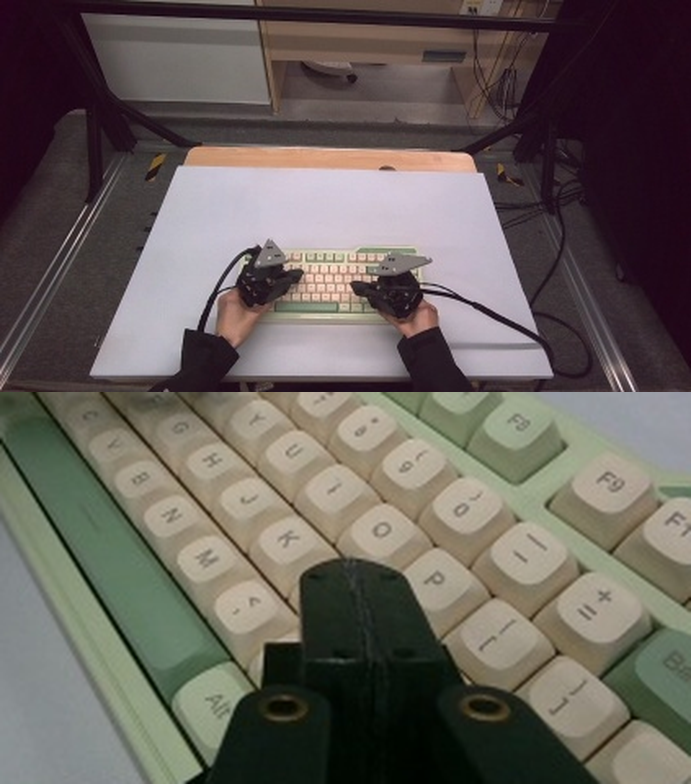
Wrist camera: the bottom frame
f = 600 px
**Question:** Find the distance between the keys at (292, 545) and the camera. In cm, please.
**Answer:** 14.9 cm

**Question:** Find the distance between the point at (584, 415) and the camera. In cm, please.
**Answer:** 21.0 cm

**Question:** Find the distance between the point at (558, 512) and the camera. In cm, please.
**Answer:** 15.0 cm

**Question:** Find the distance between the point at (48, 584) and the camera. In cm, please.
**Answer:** 16.0 cm

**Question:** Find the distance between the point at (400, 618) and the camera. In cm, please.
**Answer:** 8.3 cm

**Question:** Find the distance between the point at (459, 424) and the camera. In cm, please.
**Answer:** 16.4 cm

